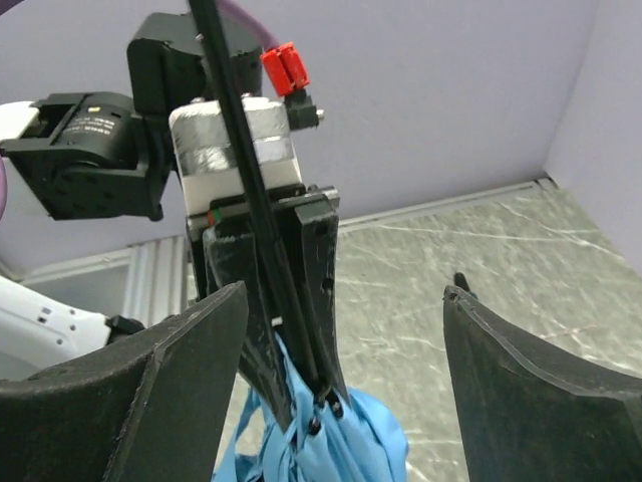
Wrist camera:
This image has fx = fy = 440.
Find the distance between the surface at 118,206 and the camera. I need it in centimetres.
28.7 cm
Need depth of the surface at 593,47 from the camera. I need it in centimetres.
65.0 cm
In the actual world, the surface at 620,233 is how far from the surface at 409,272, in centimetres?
35.5 cm
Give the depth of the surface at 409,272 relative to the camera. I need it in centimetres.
69.8 cm
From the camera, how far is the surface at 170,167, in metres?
0.297 m
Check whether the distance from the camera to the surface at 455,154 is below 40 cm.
No
